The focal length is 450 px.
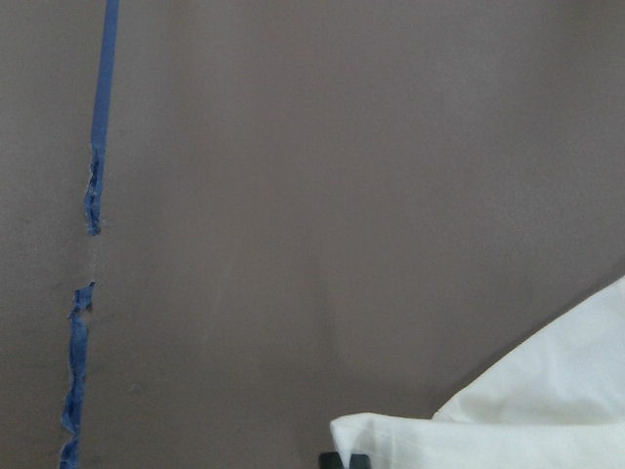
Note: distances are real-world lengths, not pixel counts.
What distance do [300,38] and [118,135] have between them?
128mm

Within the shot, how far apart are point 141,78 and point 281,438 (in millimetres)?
230

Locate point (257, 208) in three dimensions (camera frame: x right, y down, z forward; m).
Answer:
(-0.031, -0.016, 0.249)

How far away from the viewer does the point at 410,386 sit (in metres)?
0.21

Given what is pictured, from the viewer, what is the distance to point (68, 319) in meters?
0.23

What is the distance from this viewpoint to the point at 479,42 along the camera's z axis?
0.28 metres

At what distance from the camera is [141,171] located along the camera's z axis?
10.40 inches

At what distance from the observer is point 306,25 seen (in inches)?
11.57

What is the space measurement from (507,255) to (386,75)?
128 mm

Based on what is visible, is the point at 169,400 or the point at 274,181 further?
the point at 274,181

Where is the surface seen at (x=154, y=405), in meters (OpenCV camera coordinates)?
(-0.075, 0.080, 0.216)

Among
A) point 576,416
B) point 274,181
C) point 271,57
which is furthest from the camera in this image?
point 271,57

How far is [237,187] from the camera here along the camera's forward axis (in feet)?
0.84

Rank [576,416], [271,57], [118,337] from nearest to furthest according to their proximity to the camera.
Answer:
[576,416] → [118,337] → [271,57]

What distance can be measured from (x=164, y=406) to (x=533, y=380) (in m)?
0.17

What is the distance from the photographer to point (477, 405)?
0.659 feet

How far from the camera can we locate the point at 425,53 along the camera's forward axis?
0.28 meters

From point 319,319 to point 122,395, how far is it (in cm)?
10.2

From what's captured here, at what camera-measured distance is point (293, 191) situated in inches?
9.90

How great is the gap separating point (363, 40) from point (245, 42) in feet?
0.25

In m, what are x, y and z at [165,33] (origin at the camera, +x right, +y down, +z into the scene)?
(-0.098, -0.135, 0.301)

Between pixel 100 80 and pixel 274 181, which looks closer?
pixel 274 181

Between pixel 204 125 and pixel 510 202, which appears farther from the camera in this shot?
pixel 204 125
